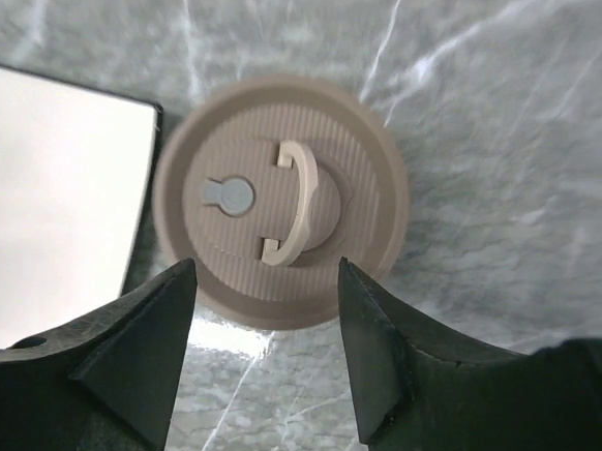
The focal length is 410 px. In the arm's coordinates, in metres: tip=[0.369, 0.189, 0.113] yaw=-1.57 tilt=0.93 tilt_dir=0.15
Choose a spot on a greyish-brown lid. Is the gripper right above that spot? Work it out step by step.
Greyish-brown lid: pixel (281, 178)
Where the gripper would land: (276, 266)
Error right in the image ≈ 0.000 m
Error up in the image ≈ 0.038 m
Image right, in the arm's axes = (cos(yaw), sin(yaw)) = (cos(-1.57), sin(-1.57)) = (0.001, -1.000)
Image up, in the arm's axes = (-sin(yaw), cos(yaw)) = (1.000, 0.001)
Move = error right * image right + error up * image up = 0.000 * (0.001, -1.000) + 0.038 * (1.000, 0.001) = (0.038, 0.000) m
New position = tip + move = (0.369, 0.189) + (0.038, 0.000) = (0.407, 0.189) m
Length of the move = sqrt(0.038^2 + 0.000^2) = 0.038 m
Lined up (within 0.02 m)? 0.038 >= 0.02, so no
